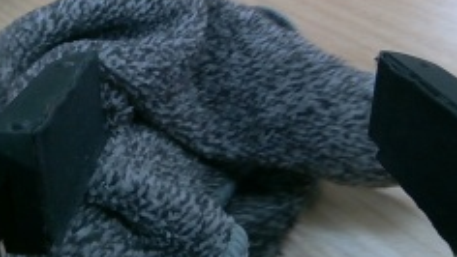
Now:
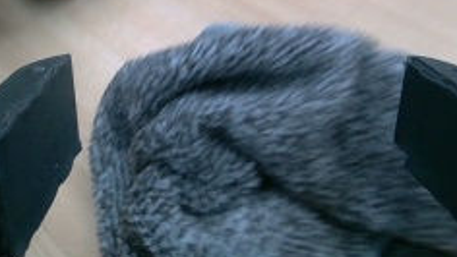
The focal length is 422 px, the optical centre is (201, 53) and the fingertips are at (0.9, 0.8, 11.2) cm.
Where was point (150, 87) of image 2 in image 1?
[18, 43]
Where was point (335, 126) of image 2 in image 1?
[195, 68]
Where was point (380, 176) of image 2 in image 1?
[230, 111]
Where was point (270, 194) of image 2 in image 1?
[142, 128]
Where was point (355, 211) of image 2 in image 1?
[213, 144]
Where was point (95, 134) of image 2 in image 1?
out of view
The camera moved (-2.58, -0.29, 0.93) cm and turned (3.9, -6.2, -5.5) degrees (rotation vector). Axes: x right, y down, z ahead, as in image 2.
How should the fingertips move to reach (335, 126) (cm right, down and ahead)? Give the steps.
Same point in image 1: (195, 68)
Lens distortion: small
Without the rotation = (195, 68) rotated by (-3.9, 6.2, 5.5) degrees = (238, 99)
Shift in x = 238 - 335 = -97 px
Pixels from centre = 238 - 201 = 37 px
Depth = (focal length * move right - pixels from centre * move ahead) / shift = (422 * (-2.58) - 37 * 0.93) / (-97) = (-1088.76 - 34.41) / (-97) = -1123.17 / (-97) = 11.6 cm
Right of the camera = (x - centre x) * depth / focal length = (335 - 201) * 11.6 / 422 = 3.7 cm
Down from the camera = (y - centre y) * depth / focal length = (126 - 53) * 11.6 / 422 = 2.0 cm
From the fingertips = (right, down, depth) - fingertips = (3.7, 2.0, 11.6) - (0.9, 0.8, 11.2) = (2.8, 1.2, 0.4) cm
Would closing now pinch that exact spot? maybe
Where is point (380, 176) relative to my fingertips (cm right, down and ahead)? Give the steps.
Same point in image 1: (230, 111)
Lens distortion: small
Without the rotation = (230, 111) rotated by (-3.9, 6.2, 5.5) degrees = (270, 146)
Shift in x = 270 - 380 = -110 px
Pixels from centre = 270 - 201 = 69 px
Depth = (focal length * move right - pixels from centre * move ahead) / shift = (422 * (-2.58) - 69 * 0.93) / (-110) = (-1088.76 - 64.17) / (-110) = -1152.93 / (-110) = 10.5 cm
Right of the camera = (x - centre x) * depth / focal length = (380 - 201) * 10.5 / 422 = 4.5 cm
Down from the camera = (y - centre y) * depth / focal length = (176 - 53) * 10.5 / 422 = 3.1 cm
From the fingertips = (right, down, depth) - fingertips = (4.5, 3.1, 10.5) - (0.9, 0.8, 11.2) = (3.6, 2.3, -0.7) cm
Would closing now pinch that exact spot? no
